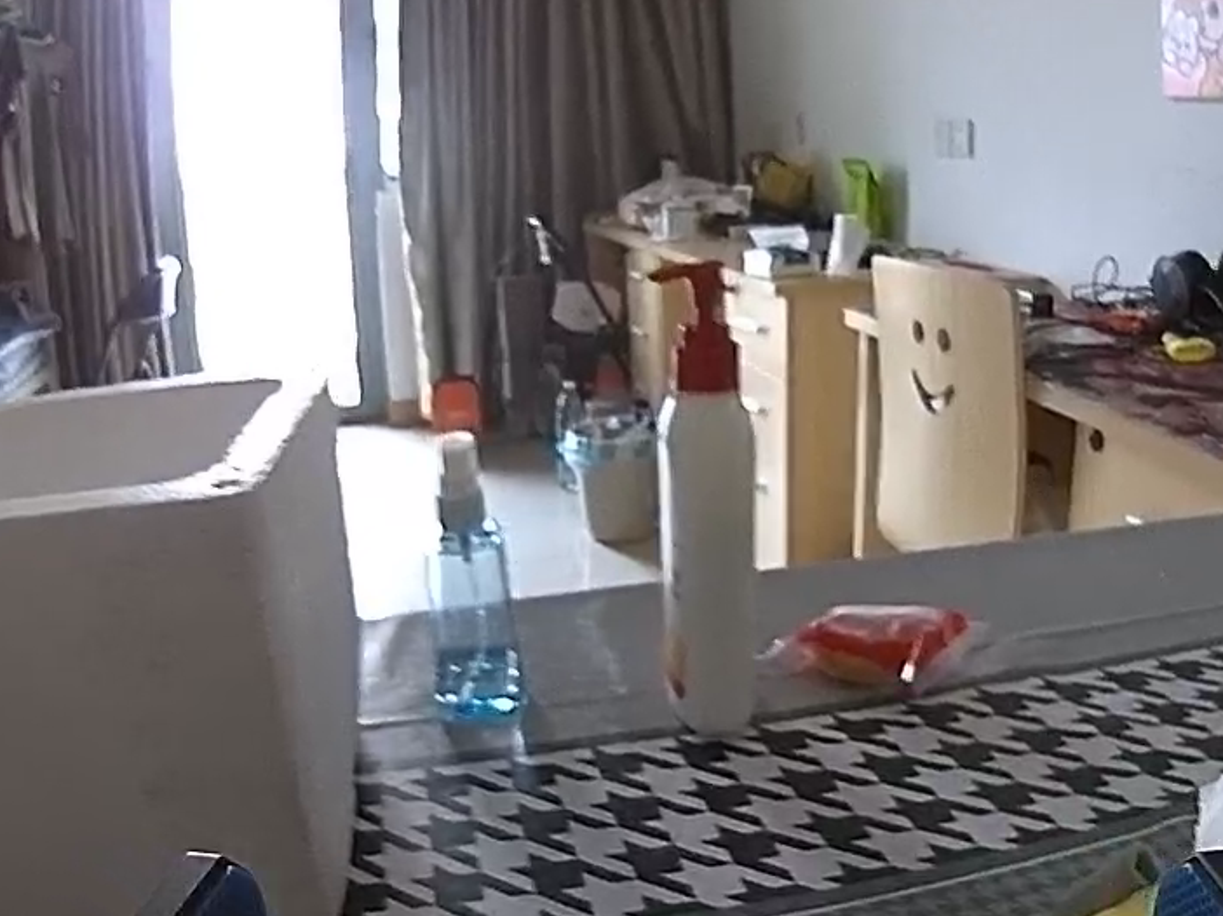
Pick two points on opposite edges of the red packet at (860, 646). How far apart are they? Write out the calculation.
Real size ≈ 7.6 cm
Opposite edges: (793, 646), (955, 646)
Size in pixels = 955 − 793 = 162 px
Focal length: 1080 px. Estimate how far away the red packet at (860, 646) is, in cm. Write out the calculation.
Depth = focal length × real size / size in pixels = 1080 × 7.6 / 162 = 50.7 cm
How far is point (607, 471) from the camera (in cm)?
267.0
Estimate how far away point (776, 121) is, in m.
3.264
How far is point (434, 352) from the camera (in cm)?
362.6
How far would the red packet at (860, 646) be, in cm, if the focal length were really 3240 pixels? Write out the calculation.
Depth = focal length × real size / size in pixels = 3240 × 7.6 / 162 = 152.0 cm
